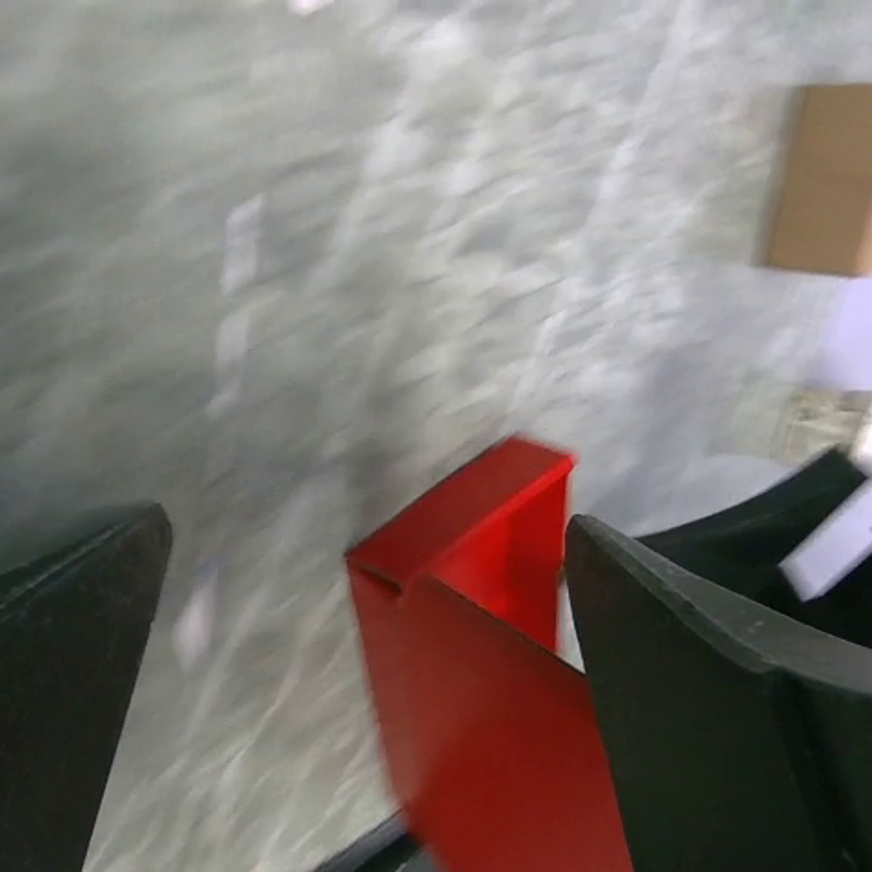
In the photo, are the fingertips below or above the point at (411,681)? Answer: above
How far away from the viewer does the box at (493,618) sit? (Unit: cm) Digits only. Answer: 17.6
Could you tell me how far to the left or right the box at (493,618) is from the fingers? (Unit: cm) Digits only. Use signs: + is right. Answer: 3.1
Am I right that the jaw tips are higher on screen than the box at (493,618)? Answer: yes
